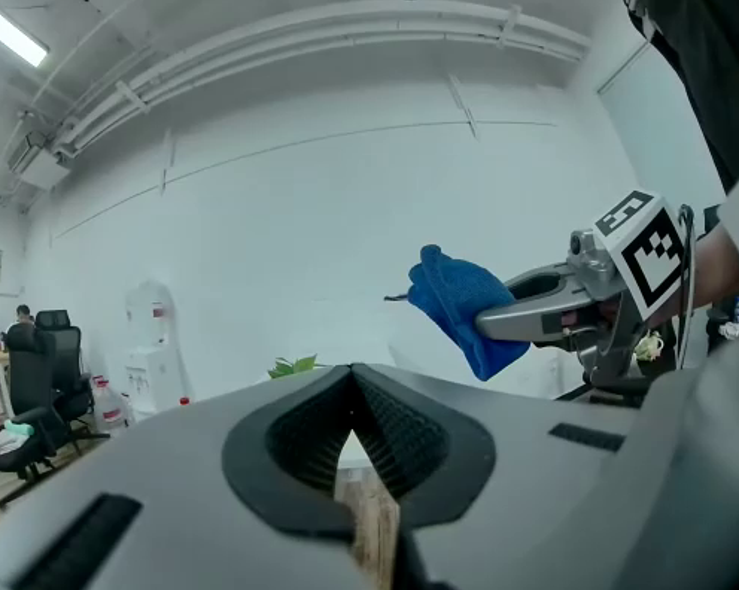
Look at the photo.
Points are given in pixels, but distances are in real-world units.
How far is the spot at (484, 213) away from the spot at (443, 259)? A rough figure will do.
Best guess: 148 centimetres.
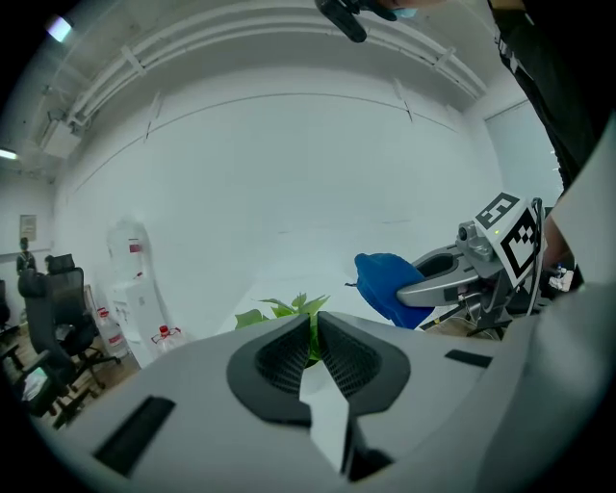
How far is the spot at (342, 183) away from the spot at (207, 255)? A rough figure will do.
Best guess: 93 centimetres.
